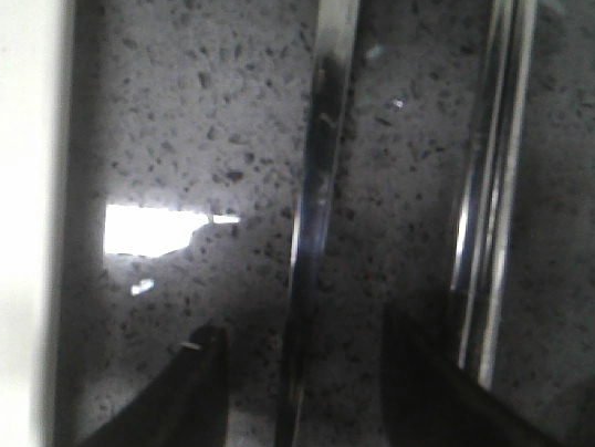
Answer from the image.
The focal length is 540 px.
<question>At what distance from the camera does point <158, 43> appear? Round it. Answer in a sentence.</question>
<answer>The z-distance from the camera to point <158, 43> is 12cm.</answer>
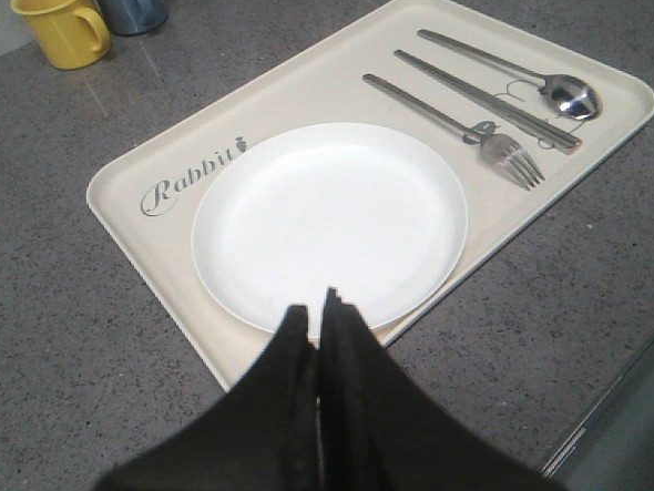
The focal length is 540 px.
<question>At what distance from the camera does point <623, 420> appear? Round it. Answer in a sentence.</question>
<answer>The z-distance from the camera to point <623, 420> is 28cm.</answer>
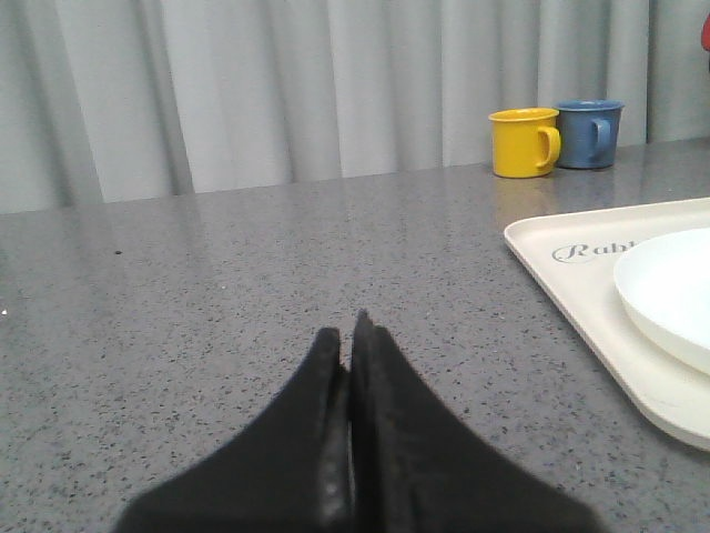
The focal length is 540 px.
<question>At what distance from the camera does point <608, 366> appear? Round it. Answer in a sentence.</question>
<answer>The z-distance from the camera to point <608, 366> is 26cm.</answer>
